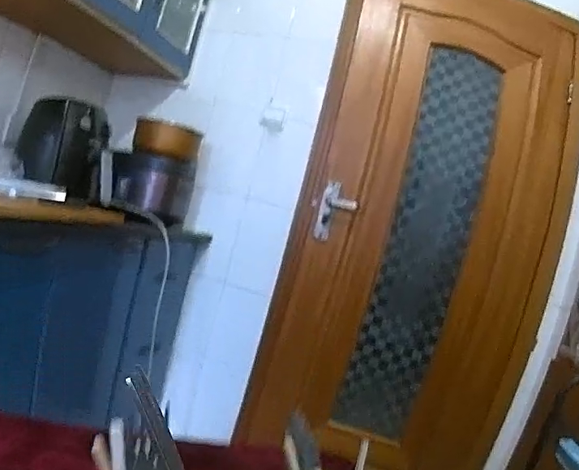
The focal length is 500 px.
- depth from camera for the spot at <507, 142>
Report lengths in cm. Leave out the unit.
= 150.2
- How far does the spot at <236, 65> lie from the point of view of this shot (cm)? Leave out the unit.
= 170.2
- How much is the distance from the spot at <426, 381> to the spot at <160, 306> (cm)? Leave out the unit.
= 86.4
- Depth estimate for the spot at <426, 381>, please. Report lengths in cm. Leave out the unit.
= 150.6
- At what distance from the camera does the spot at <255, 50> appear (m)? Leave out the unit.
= 1.693
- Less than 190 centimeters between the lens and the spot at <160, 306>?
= Yes.
